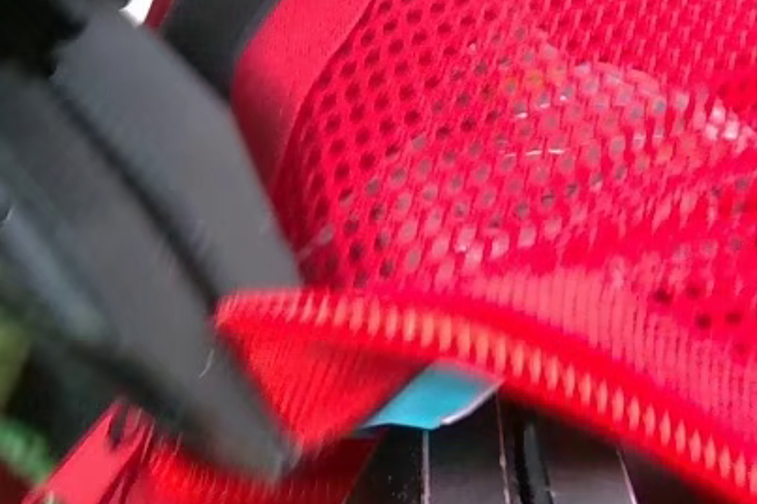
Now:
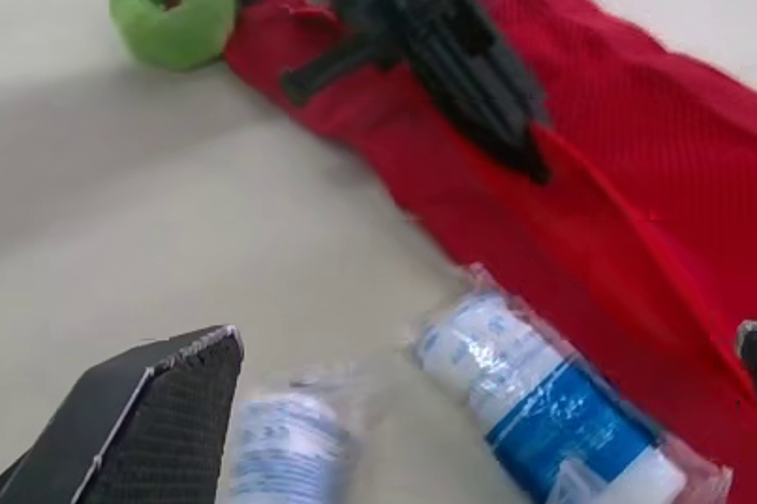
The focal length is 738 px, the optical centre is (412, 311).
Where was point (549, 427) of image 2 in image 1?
out of view
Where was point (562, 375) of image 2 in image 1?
out of view
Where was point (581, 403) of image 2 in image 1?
out of view
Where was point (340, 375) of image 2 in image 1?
out of view
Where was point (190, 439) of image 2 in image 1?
on the gripper
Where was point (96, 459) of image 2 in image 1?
on the gripper
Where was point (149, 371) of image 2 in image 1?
on the gripper
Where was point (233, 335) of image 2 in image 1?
on the gripper
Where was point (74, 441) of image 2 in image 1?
on the gripper
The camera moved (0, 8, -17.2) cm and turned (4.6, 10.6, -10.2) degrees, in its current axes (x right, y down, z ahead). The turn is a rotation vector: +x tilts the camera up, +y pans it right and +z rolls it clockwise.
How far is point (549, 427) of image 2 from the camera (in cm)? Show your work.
In image 1: out of view, so can't triangulate
Depth: about 20.4 cm
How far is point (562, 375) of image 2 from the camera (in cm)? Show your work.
In image 1: out of view, so can't triangulate
Depth: about 21.2 cm
